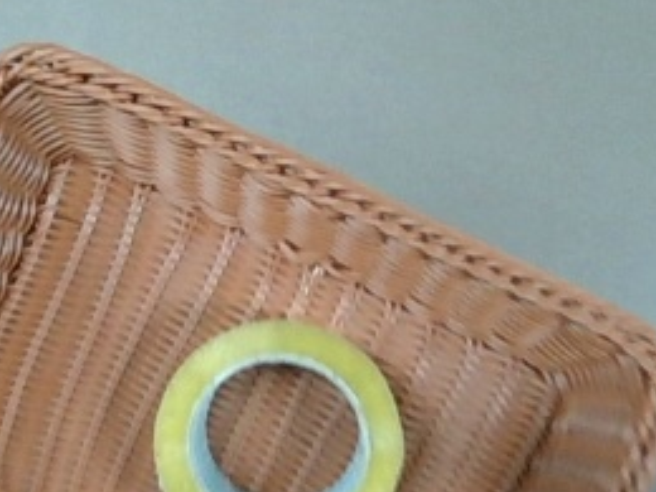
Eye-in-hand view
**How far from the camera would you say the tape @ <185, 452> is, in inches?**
17.0 in

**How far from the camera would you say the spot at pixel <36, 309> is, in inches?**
18.9 in

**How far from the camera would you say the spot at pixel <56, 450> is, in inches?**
18.8 in

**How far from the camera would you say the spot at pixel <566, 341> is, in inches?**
17.9 in

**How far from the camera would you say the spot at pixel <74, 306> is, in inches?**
19.0 in

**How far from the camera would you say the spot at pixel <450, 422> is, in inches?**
19.0 in

